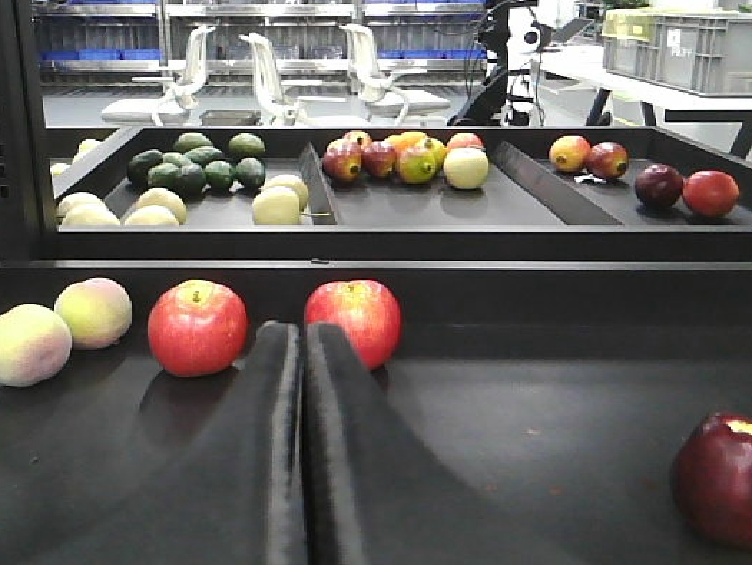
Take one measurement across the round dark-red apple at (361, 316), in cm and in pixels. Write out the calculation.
True size ≈ 9.1 cm
Edge pixels: (321, 287), (397, 342)
Size in pixels = √((397 − 321)² + (342 − 287)²) = 94 px
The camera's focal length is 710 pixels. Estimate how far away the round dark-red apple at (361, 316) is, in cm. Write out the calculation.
Depth = focal length × true size ÷ size in pixels = 710 × 9.1 ÷ 94 = 68.7 cm
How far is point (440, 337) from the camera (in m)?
0.787
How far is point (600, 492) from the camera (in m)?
0.542
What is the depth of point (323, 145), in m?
1.577
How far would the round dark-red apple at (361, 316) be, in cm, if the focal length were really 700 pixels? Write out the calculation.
Depth = focal length × true size ÷ size in pixels = 700 × 9.1 ÷ 94 = 67.8 cm
